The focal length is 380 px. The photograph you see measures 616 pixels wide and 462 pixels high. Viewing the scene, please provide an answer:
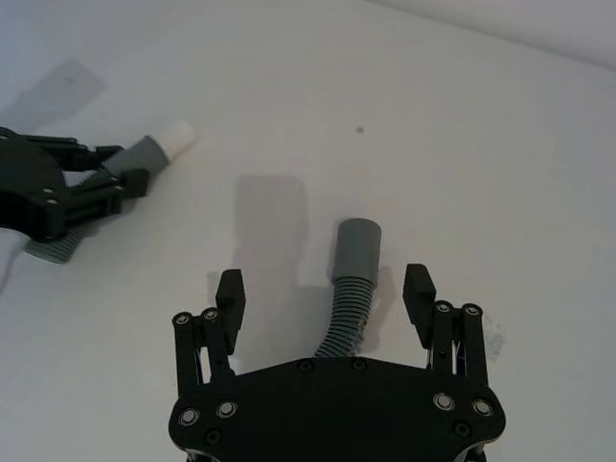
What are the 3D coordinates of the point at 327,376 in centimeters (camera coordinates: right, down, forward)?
(0.5, 4.3, 11.0)

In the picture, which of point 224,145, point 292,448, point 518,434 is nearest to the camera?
point 292,448

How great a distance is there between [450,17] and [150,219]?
0.335m

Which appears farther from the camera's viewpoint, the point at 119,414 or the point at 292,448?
the point at 119,414

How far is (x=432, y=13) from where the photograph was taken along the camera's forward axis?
369mm

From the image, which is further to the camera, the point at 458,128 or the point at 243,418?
the point at 458,128

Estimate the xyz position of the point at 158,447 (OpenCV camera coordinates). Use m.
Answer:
(-0.087, 0.125, 0.216)

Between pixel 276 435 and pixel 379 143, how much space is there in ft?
0.832

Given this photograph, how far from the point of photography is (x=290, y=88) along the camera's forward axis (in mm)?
330

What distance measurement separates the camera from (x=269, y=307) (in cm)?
24.7

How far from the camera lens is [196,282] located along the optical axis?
0.257 m

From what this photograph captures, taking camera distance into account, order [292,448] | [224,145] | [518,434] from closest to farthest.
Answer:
[292,448] → [518,434] → [224,145]

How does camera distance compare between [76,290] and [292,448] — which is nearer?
[292,448]

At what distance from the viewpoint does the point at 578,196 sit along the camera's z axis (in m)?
0.284

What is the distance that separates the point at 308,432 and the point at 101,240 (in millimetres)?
238

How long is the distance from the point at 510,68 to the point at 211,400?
0.369 meters

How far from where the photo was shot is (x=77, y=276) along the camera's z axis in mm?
261

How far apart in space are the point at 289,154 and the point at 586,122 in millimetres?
250

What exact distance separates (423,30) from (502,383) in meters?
0.315

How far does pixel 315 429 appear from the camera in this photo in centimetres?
9.4

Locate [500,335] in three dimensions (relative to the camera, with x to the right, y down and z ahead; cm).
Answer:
(12.2, 6.7, 24.1)

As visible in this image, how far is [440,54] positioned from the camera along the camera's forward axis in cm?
34.8

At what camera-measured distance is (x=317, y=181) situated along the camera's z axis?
0.953ft
